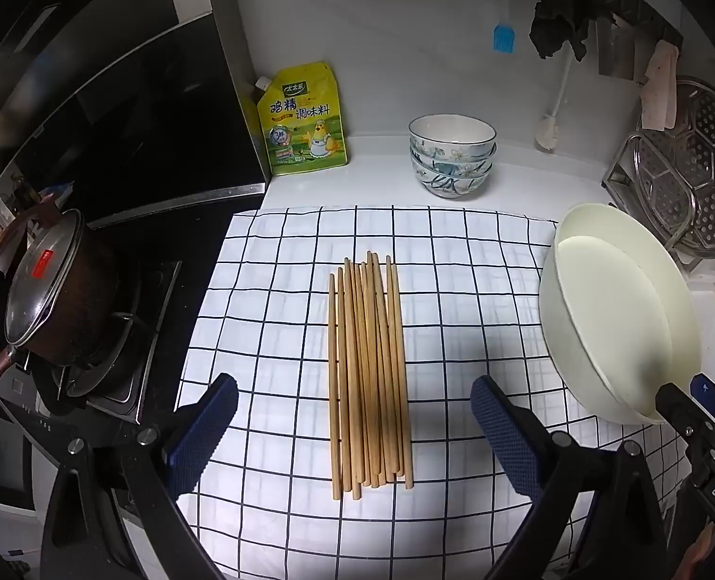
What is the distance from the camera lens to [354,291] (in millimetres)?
317

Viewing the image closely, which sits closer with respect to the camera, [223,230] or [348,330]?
[348,330]

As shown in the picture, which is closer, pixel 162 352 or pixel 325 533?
pixel 325 533

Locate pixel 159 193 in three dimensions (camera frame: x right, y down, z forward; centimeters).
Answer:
(-35.7, -17.7, 41.5)

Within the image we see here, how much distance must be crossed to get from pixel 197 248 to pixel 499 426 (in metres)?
0.420

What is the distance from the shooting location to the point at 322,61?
0.319m

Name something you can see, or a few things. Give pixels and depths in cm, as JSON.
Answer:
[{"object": "dark grid", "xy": [450, 309], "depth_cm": 30.0}]

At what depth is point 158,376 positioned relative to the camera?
0.277 m

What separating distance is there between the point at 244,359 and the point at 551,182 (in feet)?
1.835

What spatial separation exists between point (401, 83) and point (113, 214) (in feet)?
1.994

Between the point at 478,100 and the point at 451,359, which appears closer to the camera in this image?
the point at 451,359

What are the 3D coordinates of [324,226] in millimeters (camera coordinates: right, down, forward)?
(-42, -80, 359)

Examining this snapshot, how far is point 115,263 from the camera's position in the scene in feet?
0.951

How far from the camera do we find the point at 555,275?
0.234 m

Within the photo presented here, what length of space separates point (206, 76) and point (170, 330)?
12.97 inches

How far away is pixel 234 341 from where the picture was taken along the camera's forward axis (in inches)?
11.29

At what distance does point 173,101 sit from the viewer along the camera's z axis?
27.5 cm

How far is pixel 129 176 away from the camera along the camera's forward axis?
1.216 ft
